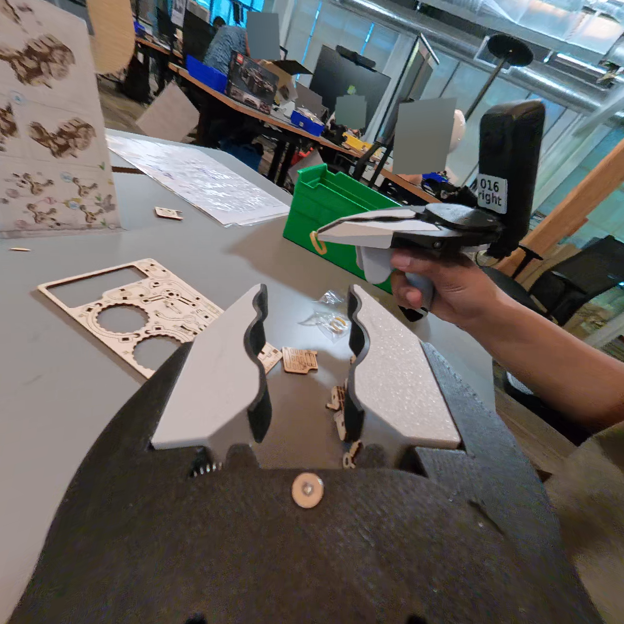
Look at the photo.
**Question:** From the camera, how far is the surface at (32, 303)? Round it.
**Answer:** Estimated at 18 centimetres.

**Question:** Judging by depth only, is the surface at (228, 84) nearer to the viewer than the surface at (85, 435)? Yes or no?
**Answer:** No.

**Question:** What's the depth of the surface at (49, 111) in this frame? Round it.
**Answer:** Looks like 21 centimetres.

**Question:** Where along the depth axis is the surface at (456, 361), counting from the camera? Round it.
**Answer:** It's 37 centimetres away.

